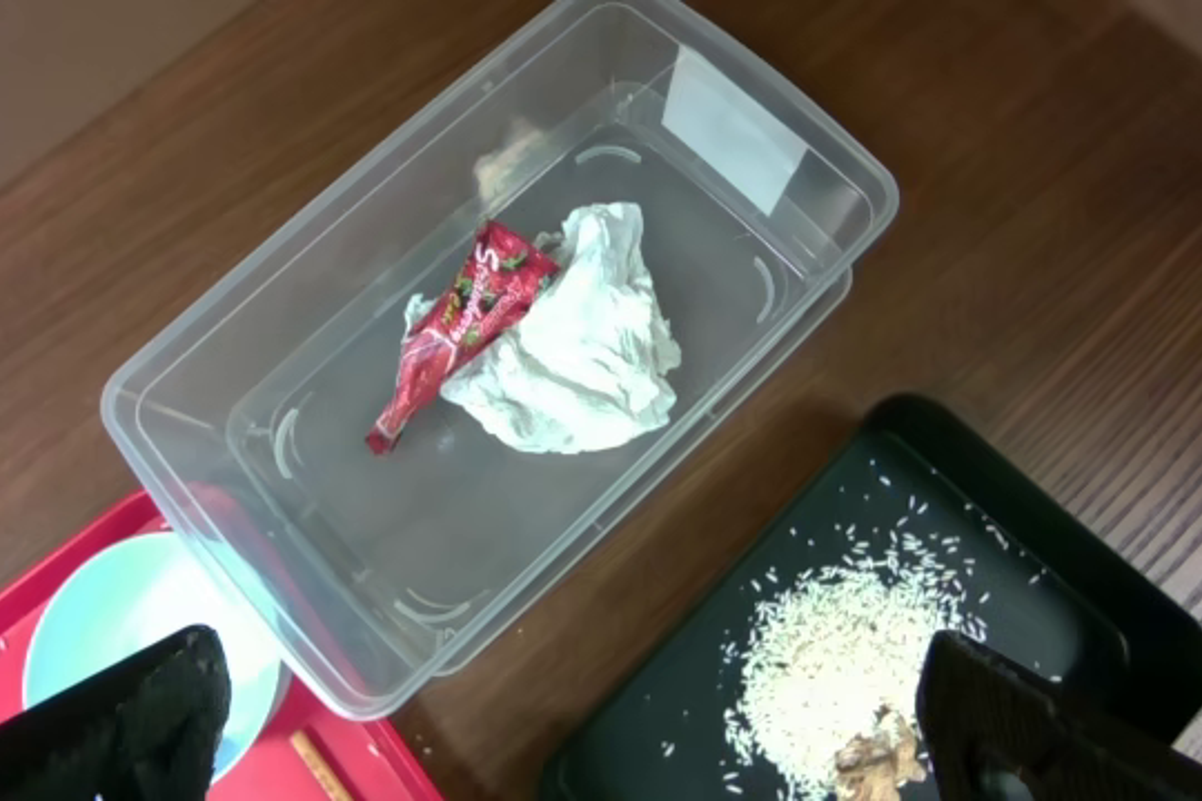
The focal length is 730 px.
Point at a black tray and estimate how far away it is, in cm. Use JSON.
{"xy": [1091, 626], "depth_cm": 36.1}
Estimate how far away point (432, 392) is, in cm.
38.1
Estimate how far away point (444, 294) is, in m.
0.39
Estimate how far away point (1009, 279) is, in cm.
41.1
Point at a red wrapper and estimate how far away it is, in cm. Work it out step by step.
Position in the image: (506, 270)
Edges: (373, 451), (524, 242)
Span in pixels = √((524 - 373)² + (451 - 242)²) = 258 px
Physical span ≈ 13.6 cm
Distance from the camera = focal length × physical span / span in pixels = 730 × 13.6 / 258 = 38.5 cm
